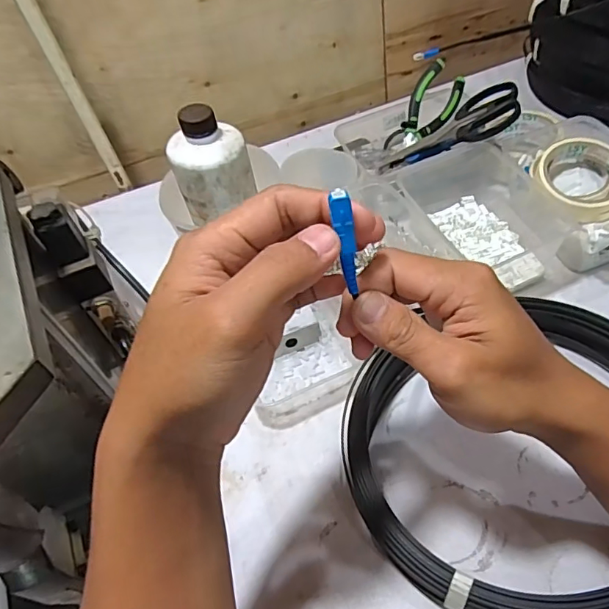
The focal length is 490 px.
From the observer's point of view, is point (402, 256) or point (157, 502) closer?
point (157, 502)

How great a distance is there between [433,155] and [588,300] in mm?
242

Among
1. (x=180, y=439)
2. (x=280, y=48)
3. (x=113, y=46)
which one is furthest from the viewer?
(x=280, y=48)

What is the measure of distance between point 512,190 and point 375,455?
0.36 metres

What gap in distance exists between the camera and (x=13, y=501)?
25.3cm

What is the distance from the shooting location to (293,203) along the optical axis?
22.8 cm

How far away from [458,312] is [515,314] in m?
0.03

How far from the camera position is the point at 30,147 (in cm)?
76.4

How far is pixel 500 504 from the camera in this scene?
35.4 cm

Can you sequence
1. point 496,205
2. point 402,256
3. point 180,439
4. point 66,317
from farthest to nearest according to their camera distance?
point 496,205, point 66,317, point 402,256, point 180,439

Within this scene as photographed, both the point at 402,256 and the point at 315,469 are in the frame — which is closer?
the point at 402,256

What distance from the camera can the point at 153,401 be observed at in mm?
199

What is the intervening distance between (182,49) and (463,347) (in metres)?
0.69

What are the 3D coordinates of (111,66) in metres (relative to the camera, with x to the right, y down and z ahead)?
(-0.239, -0.295, 0.742)

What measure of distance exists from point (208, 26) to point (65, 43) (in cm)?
18.1

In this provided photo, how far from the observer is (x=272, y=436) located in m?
0.44

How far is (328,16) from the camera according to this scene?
808 mm

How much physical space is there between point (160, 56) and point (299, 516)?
648 millimetres

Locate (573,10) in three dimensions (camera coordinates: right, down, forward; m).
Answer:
(0.321, -0.338, 0.602)

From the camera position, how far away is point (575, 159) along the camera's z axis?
54.6 cm

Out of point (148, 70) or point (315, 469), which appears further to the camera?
point (148, 70)

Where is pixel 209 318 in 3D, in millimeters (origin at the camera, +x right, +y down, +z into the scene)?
(-33, 7, 191)

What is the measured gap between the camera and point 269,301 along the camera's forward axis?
7.75 inches
